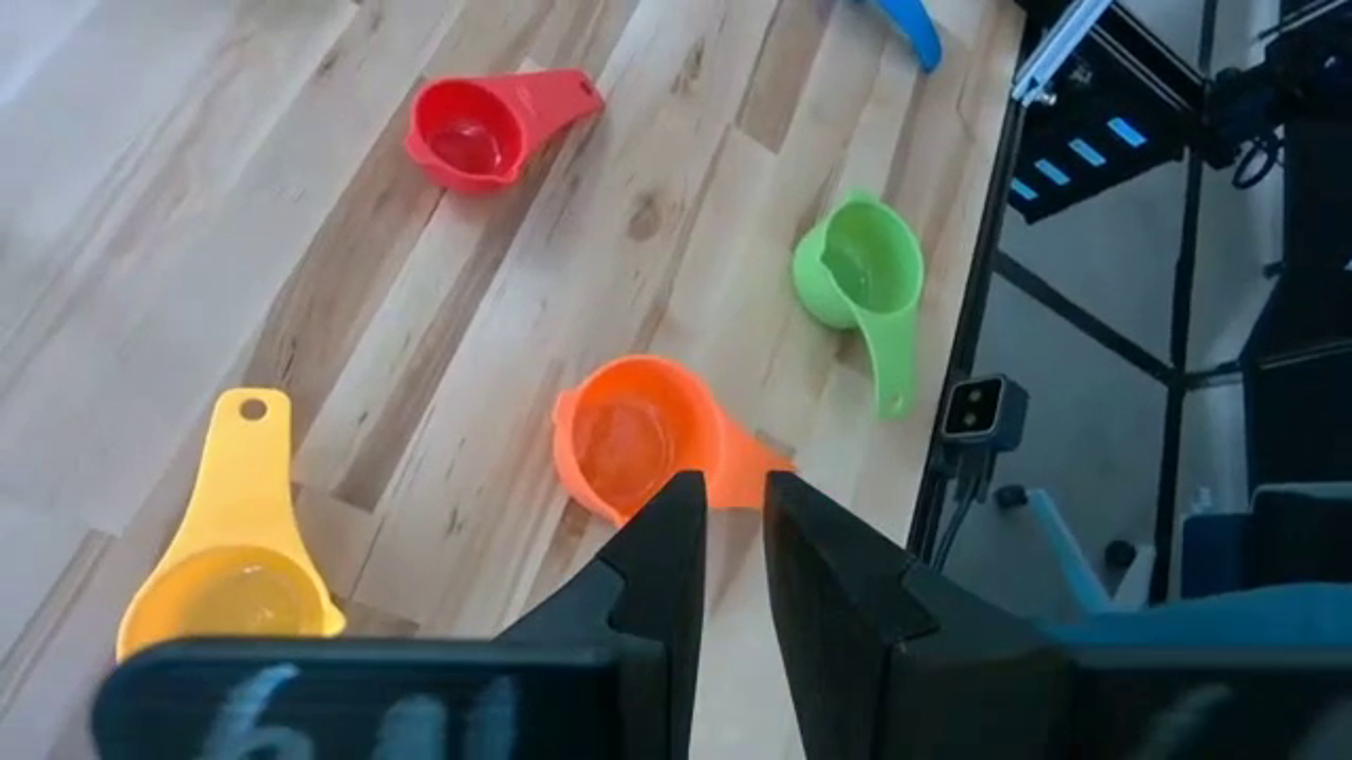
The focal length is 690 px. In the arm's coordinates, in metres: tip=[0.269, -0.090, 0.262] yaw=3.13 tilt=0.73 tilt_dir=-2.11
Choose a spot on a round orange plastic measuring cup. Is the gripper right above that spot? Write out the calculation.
Round orange plastic measuring cup: pixel (233, 583)
Where the gripper would land: (484, 550)
Offset right in the image ≈ -0.108 m
Offset up in the image ≈ -0.016 m
Image right, in the arm's axes = (cos(yaw), sin(yaw)) = (cos(3.13), sin(3.13)) = (-1.000, 0.012)
Image up, in the arm's axes = (-sin(yaw), cos(yaw)) = (-0.012, -1.000)
Move = offset right · image right + offset up · image up = -0.108 · (-1.000, 0.012) + (-0.016) · (-0.012, -1.000) = (0.108, 0.015) m
New position = tip + move = (0.269, -0.090) + (0.108, 0.015) = (0.377, -0.075) m
Distance to move = √(0.108² + 0.015²) = 0.109 m
Lined up (within 0.02 m)? 0.109 ≥ 0.02, so no
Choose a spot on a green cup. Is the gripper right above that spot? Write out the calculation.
Green cup: pixel (856, 254)
Where the gripper would land: (484, 550)
Offset right in the image ≈ 0.233 m
Offset up in the image ≈ 0.201 m
Image right, in the arm's axes = (cos(yaw), sin(yaw)) = (cos(3.13), sin(3.13)) = (-1.000, 0.012)
Image up, in the arm's axes = (-sin(yaw), cos(yaw)) = (-0.012, -1.000)
Move = offset right · image right + offset up · image up = 0.233 · (-1.000, 0.012) + 0.201 · (-0.012, -1.000) = (-0.235, -0.198) m
New position = tip + move = (0.269, -0.090) + (-0.235, -0.198) = (0.034, -0.288) m
Distance to move = √((-0.235)² + (-0.198)²) = 0.307 m
Lined up (within 0.02 m)? 0.307 ≥ 0.02, so no
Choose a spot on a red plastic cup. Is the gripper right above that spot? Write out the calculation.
Red plastic cup: pixel (486, 117)
Where the gripper would land: (484, 550)
Offset right in the image ≈ -0.021 m
Offset up in the image ≈ 0.236 m
Image right, in the arm's axes = (cos(yaw), sin(yaw)) = (cos(3.13), sin(3.13)) = (-1.000, 0.012)
Image up, in the arm's axes = (-sin(yaw), cos(yaw)) = (-0.012, -1.000)
Move = offset right · image right + offset up · image up = -0.021 · (-1.000, 0.012) + 0.236 · (-0.012, -1.000) = (0.018, -0.236) m
New position = tip + move = (0.269, -0.090) + (0.018, -0.236) = (0.287, -0.326) m
Distance to move = √(0.018² + (-0.236)²) = 0.237 m
Lined up (within 0.02 m)? 0.237 ≥ 0.02, so no
